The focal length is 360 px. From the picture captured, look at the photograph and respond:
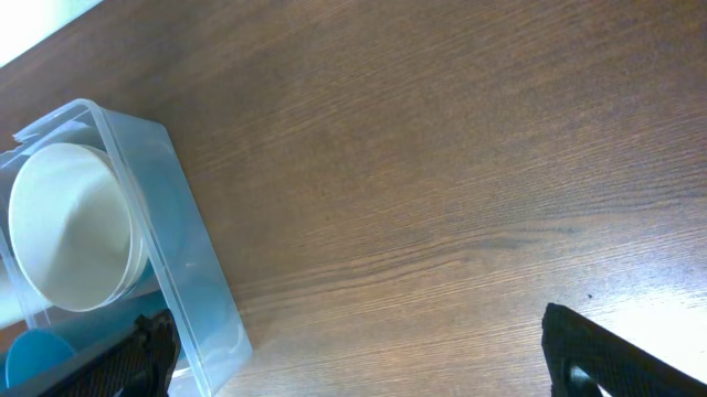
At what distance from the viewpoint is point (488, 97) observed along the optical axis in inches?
12.78

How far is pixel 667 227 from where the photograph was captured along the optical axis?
0.294 metres

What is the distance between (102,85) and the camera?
446 millimetres

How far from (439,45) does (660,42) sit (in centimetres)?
17.4

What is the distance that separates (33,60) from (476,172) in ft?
1.907

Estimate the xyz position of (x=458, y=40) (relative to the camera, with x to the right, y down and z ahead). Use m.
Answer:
(0.100, -0.145, 0.328)

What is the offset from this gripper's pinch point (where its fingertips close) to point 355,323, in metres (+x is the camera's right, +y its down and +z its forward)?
(0.005, 0.098, 0.281)

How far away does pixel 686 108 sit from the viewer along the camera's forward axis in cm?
28.5

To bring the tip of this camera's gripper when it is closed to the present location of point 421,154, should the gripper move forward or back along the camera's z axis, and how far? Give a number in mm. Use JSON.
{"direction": "forward", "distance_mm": 250}

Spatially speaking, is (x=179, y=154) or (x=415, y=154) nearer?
(x=415, y=154)

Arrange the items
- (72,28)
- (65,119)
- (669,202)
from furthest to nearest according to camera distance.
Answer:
(72,28), (65,119), (669,202)

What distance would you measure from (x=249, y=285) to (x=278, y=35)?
27.5 cm

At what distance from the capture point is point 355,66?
0.357 metres

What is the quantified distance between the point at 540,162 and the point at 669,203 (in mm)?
104

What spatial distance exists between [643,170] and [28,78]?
2.352ft

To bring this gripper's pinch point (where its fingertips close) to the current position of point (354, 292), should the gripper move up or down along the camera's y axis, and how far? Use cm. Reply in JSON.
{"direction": "down", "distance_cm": 6.5}

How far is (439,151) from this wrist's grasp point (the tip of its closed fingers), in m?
0.271

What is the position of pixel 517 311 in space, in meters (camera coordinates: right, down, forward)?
(0.155, 0.106, 0.331)

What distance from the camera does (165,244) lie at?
33.8 centimetres

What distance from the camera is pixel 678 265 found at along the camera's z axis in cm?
29.4

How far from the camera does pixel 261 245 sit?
399 millimetres

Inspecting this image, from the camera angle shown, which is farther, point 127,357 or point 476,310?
point 476,310

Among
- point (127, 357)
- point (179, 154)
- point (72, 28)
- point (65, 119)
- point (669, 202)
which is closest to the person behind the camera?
point (127, 357)

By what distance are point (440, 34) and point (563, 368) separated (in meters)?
0.318

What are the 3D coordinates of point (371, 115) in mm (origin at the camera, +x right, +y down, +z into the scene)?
(21, -81, 355)

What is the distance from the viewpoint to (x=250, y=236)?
15.84 inches
